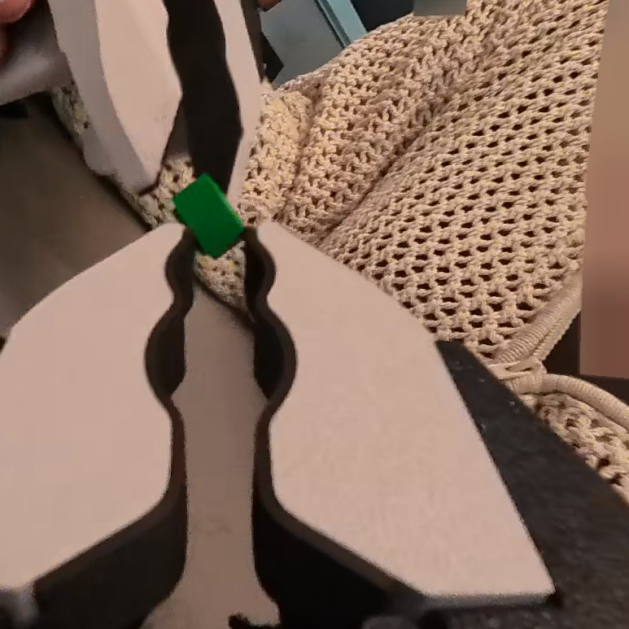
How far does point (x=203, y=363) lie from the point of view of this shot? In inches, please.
12.3
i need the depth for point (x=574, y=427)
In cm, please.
25.7
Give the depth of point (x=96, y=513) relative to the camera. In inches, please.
2.7
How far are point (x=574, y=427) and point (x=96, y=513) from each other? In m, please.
0.221
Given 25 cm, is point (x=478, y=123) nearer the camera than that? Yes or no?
no
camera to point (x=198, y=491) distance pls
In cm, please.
25.3
